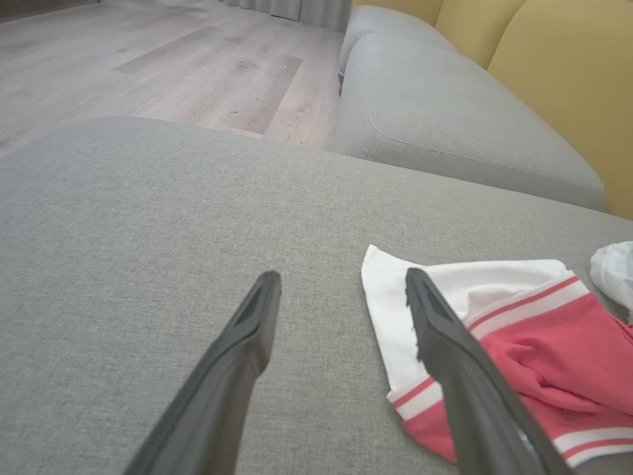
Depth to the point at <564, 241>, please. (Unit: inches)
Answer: Somewhere near 13.0 in.
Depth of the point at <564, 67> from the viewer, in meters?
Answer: About 0.903 m.
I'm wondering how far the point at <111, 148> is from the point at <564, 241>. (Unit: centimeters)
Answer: Roughly 48.8 cm in a straight line.
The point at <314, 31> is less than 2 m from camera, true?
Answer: No
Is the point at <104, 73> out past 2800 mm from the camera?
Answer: No
